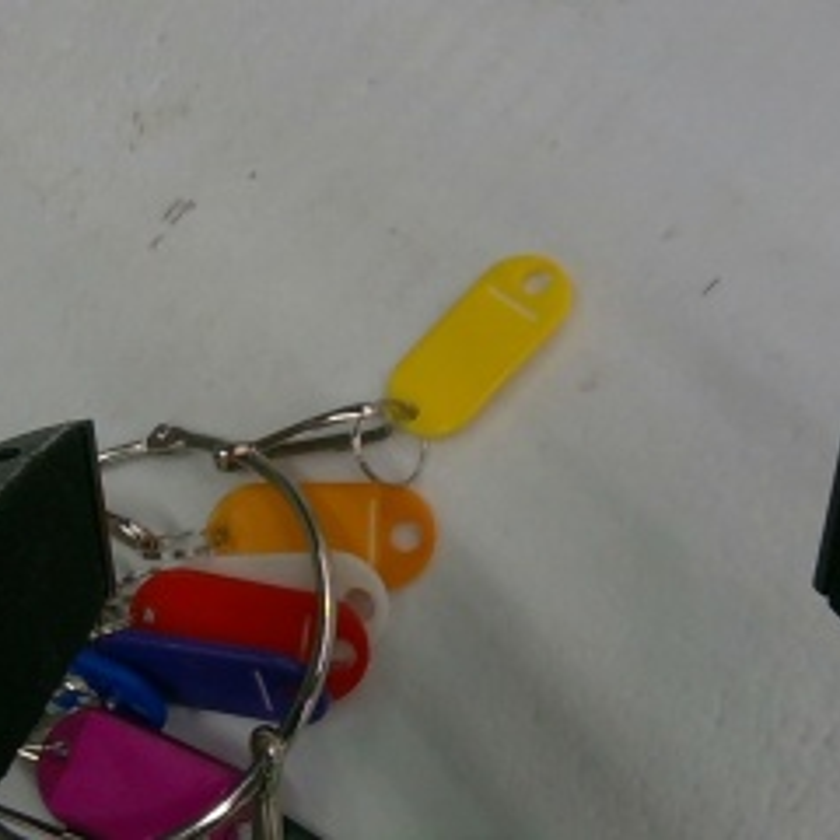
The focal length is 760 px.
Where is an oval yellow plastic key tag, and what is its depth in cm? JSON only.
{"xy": [488, 337], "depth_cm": 16.4}
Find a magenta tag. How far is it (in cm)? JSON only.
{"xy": [131, 785], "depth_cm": 14.4}
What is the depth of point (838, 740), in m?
0.129
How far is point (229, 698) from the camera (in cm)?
15.0
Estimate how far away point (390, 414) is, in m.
0.163
